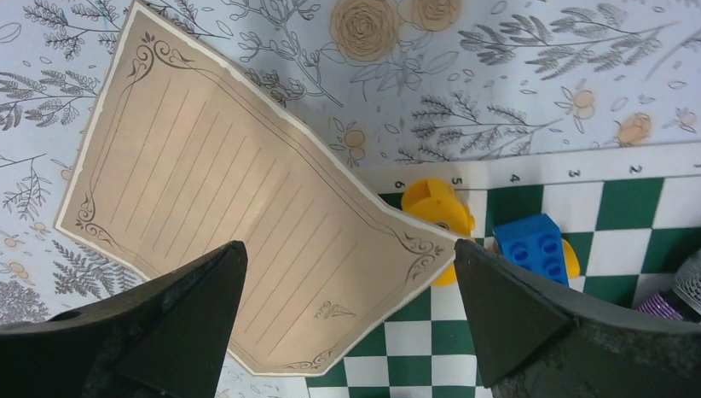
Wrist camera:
Quick one: the surface at 489,302 nearer the lens than the surface at 54,188?
1: No
2: Yes
2
How much distance separates the camera from the surface at 653,253?
1: 254 mm
2: 470 mm
1
How far is the surface at 475,129 from where the picture was taken?
1: 37 mm
2: 125 mm
3: 229 mm
4: 68 mm
3
Tell me how far into the scene the surface at 190,298 sits, measured from the camera.
1: 99 mm
2: 222 mm
3: 333 mm
4: 148 mm
1
Could you work out the distance between the surface at 190,298 and the surface at 447,180?
1: 182 mm
2: 87 mm
3: 42 mm
1
Tell me the distance from the viewpoint to the surface at 447,180.
1: 1147 mm
2: 242 mm
3: 526 mm
2
Tell me the distance from the viewpoint to the surface at 643,219.
1: 244 mm
2: 56 mm
3: 117 mm
4: 27 mm
1
